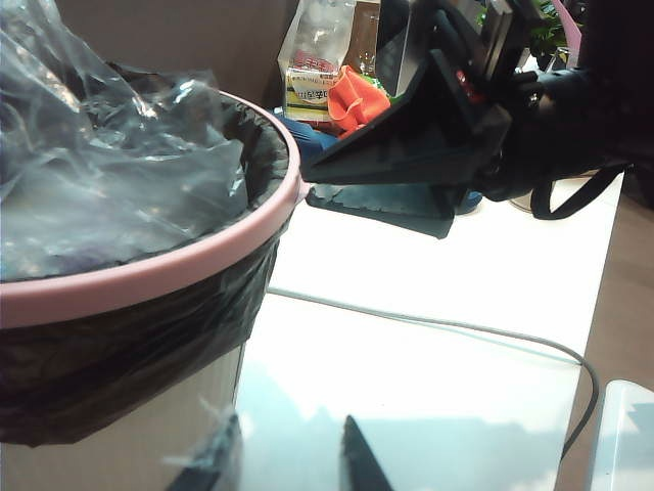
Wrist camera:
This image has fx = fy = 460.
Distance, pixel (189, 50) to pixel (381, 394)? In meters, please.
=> 0.600
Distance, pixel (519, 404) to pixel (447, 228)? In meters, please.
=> 0.300
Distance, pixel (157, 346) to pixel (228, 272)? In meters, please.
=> 0.040
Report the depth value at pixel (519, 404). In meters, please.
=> 0.477
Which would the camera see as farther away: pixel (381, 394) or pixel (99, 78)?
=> pixel (381, 394)
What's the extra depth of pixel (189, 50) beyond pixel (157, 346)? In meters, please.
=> 0.548
